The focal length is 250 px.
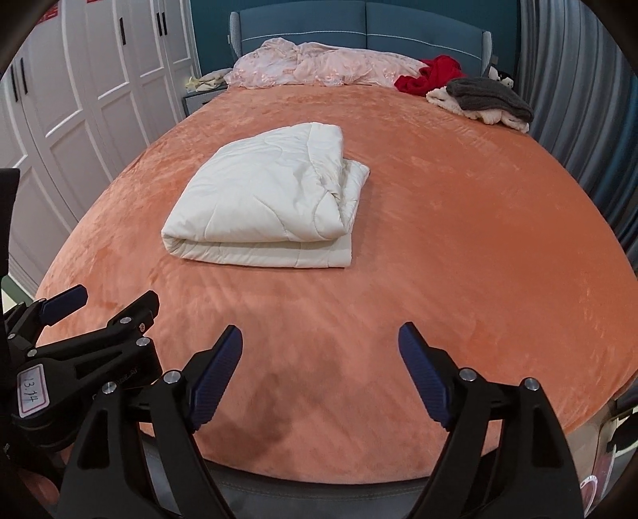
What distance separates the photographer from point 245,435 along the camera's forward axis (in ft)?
0.629

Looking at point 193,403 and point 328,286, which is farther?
point 328,286

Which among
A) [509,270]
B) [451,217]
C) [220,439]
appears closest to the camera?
[220,439]

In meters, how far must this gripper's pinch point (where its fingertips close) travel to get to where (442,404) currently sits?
0.076

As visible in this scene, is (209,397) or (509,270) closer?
(209,397)

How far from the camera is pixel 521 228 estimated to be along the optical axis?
1.184ft

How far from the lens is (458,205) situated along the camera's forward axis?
401 millimetres

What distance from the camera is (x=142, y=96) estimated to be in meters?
1.017

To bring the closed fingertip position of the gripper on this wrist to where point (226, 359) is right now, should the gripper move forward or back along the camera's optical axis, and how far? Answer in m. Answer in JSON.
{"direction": "back", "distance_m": 0.031}

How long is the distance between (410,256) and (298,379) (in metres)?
0.218

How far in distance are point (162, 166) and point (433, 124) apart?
867 millimetres

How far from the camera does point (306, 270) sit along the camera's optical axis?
1.044 ft

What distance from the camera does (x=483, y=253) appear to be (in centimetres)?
32.4

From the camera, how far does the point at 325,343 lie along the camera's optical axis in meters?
0.256

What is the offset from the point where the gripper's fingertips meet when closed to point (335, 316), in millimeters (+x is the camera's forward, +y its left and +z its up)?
(147, -17, -29)

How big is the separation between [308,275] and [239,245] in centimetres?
9.6

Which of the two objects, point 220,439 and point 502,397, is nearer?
point 502,397

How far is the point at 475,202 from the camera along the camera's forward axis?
409 millimetres

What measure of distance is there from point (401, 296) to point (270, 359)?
17.1 centimetres

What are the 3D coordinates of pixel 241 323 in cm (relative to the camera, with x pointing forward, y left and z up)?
(27.1, 9.1, -7.5)

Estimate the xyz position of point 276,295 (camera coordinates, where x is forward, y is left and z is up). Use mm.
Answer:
(295, 52, -44)

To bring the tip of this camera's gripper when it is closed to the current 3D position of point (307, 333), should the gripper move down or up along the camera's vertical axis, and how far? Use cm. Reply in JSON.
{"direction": "down", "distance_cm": 4.5}

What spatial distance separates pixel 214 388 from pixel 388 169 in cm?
49.3

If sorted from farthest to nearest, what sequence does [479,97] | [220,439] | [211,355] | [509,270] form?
[479,97], [509,270], [220,439], [211,355]

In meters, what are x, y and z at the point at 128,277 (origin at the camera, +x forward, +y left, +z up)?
(0.313, 0.311, -0.030)

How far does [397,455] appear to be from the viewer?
17.5 cm

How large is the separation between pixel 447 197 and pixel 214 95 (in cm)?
181.6
